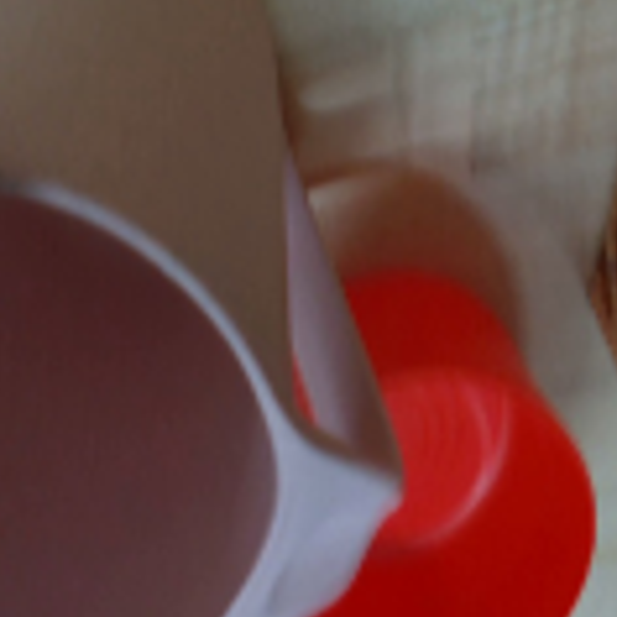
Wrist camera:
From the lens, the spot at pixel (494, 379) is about 0.16 m away.
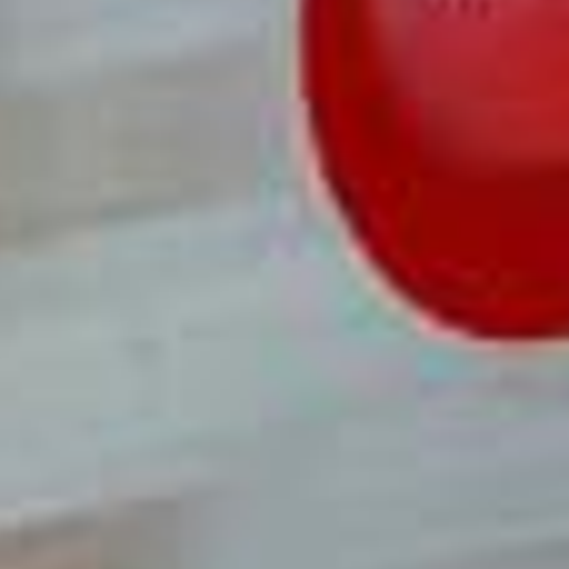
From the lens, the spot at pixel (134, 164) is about 0.35 m away.
